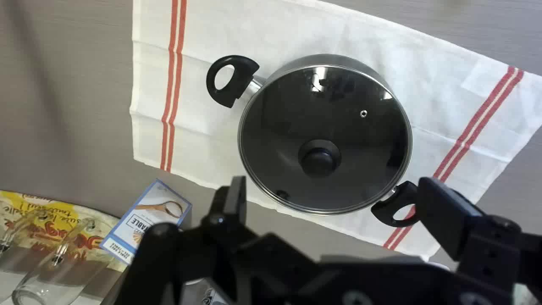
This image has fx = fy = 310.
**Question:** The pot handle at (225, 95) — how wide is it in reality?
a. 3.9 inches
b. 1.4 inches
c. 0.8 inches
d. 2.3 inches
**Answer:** d

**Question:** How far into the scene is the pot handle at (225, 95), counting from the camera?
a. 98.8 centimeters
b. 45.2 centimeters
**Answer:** b

